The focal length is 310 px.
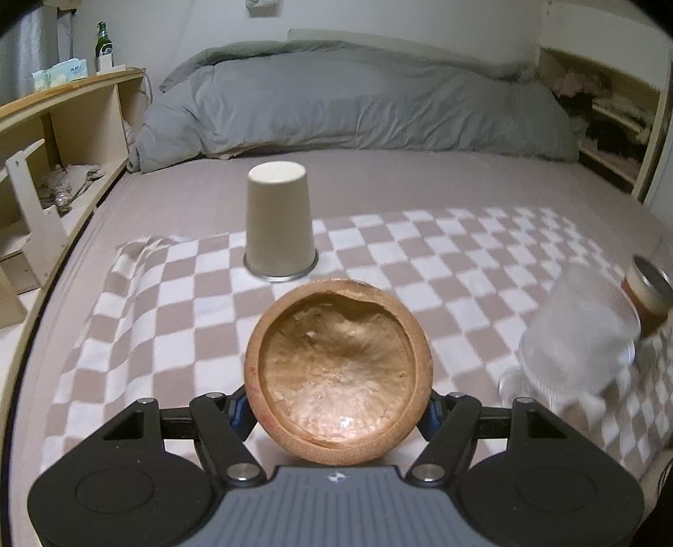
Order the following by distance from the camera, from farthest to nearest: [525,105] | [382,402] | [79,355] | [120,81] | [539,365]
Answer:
[525,105] → [120,81] → [79,355] → [539,365] → [382,402]

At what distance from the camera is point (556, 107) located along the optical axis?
1.05m

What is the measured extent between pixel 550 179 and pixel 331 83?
849 millimetres

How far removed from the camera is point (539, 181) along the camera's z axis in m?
0.86

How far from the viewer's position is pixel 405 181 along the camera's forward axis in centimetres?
72.3

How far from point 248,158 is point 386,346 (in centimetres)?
82.7

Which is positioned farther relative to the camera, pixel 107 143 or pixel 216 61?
pixel 216 61

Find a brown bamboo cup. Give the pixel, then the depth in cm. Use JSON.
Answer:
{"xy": [339, 373], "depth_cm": 11.8}

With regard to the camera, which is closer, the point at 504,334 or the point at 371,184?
the point at 504,334

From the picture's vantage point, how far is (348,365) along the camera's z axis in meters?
0.12

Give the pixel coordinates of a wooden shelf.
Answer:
[63, 126]

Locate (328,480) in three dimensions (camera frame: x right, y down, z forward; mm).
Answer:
(-2, 36, 59)

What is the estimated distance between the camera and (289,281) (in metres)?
0.32

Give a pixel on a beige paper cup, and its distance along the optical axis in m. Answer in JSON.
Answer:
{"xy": [280, 223], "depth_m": 0.289}

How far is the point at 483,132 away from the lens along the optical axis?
969 mm

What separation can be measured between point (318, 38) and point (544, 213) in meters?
1.06

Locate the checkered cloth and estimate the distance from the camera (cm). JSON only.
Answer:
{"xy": [421, 261], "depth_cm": 35.6}

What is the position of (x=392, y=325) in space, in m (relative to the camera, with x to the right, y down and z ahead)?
(0.022, 0.007, 0.119)

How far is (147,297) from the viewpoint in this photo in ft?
0.95

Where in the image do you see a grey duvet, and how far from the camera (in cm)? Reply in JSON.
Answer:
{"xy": [358, 101], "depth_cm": 81.9}

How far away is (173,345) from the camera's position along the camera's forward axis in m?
0.25

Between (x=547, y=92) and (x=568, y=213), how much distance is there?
1.01 meters
